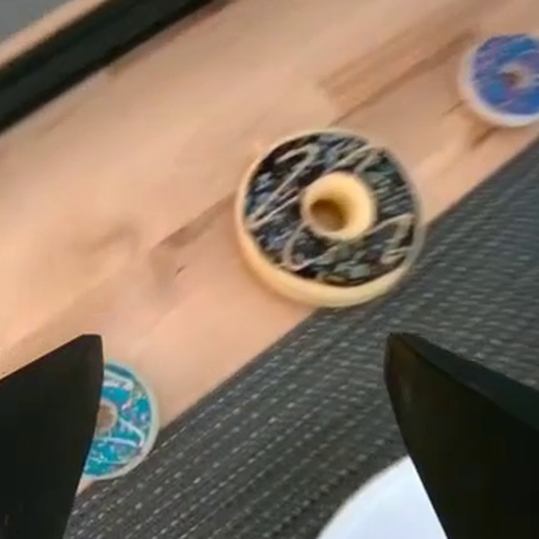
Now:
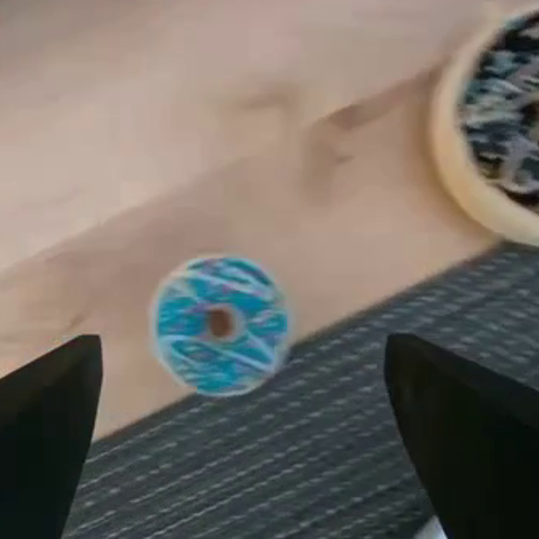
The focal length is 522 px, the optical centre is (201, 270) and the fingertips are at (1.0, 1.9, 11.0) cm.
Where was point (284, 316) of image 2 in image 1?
[146, 400]
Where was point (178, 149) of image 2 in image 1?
[52, 283]
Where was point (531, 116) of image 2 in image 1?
[298, 214]
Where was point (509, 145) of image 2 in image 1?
[283, 237]
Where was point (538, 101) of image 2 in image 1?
[299, 203]
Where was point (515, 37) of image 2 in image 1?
[273, 163]
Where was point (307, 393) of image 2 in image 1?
[188, 463]
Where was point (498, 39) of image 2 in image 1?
[260, 166]
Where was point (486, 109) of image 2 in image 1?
[261, 216]
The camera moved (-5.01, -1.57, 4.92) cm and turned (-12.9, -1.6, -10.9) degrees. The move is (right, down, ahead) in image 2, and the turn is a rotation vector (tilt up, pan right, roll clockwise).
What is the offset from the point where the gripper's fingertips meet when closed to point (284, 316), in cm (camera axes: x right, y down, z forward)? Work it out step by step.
Same point in image 1: (146, 400)
Lens distortion: small
Without the rotation = (146, 400) rotated by (12.9, 1.6, 10.9) degrees = (150, 269)
Parallax in x = 150 − 284 = -134 px
Pixels from centre = 150 − 201 = -51 px
Depth = (focal length × move right − pixels from centre × move ahead) ÷ parallax = (522 × (-5.01) − (-51) × 4.92) ÷ (-134) = (-2615.22 − (-250.92)) ÷ (-134) = -2364.3 ÷ (-134) = 17.6 cm
Right of the camera = (x − centre x) × depth ÷ focal length = (284 − 201) × 17.6 ÷ 522 = 2.8 cm
Down from the camera = (y − centre y) × depth ÷ focal length = (316 − 270) × 17.6 ÷ 522 = 1.6 cm
Offset = (right, down, depth) − fingertips = (2.8, 1.6, 17.6) − (1.0, 1.9, 11.0) = (1.8, -0.3, 6.6) cm
Between the fingers? no
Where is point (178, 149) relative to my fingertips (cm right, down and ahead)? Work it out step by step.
Same point in image 1: (52, 283)
Lens distortion: small
Without the rotation = (52, 283) rotated by (12.9, 1.6, 10.9) degrees = (76, 137)
Parallax in x = 76 − 178 = -102 px
Pixels from centre = 76 − 201 = -125 px
Depth = (focal length × move right − pixels from centre × move ahead) ÷ parallax = (522 × (-5.01) − (-125) × 4.92) ÷ (-102) = (-2615.22 − (-615)) ÷ (-102) = -2000.22 ÷ (-102) = 19.6 cm
Right of the camera = (x − centre x) × depth ÷ focal length = (178 − 201) × 19.6 ÷ 522 = -0.9 cm
Down from the camera = (y − centre y) × depth ÷ focal length = (149 − 270) × 19.6 ÷ 522 = -4.5 cm
Offset = (right, down, depth) − fingertips = (-0.9, -4.5, 19.6) − (1.0, 1.9, 11.0) = (-1.9, -6.4, 8.6) cm
Between the fingers? no
